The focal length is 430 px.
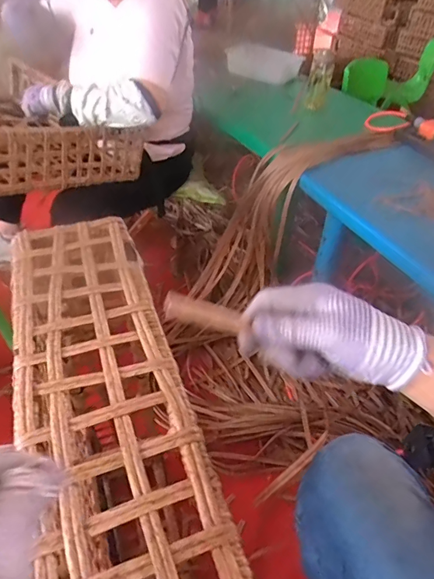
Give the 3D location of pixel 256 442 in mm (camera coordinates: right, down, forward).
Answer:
(97, 369, 1032)

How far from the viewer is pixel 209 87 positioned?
1666 mm

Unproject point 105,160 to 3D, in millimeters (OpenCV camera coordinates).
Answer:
(-279, -323, 1065)

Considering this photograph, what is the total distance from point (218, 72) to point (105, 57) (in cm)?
59.9

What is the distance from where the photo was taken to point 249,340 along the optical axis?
33.1 cm

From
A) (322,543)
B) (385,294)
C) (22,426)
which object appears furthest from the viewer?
(385,294)

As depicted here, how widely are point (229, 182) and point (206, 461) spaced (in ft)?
5.778

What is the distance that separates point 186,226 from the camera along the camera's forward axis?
68.04 inches

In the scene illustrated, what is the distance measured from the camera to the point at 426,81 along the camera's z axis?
2.405 metres

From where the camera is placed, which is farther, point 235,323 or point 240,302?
point 240,302

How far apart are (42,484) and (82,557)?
0.086m

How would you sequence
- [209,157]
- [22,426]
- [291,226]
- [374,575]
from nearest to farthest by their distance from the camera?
[22,426], [374,575], [291,226], [209,157]

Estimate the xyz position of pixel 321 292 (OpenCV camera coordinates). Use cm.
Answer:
(8.3, 0.2, 34.1)

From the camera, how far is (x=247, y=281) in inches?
51.39

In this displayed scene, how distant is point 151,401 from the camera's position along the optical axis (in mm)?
340

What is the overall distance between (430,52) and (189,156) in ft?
6.317

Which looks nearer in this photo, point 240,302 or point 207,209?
point 240,302

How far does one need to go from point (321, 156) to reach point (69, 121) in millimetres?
667

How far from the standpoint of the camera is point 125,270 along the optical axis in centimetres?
47.2

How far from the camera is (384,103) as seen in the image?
7.415 ft

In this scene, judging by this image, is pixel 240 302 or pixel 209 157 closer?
pixel 240 302

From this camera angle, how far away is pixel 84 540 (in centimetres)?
26.3

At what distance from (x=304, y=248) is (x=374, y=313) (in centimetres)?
141.9
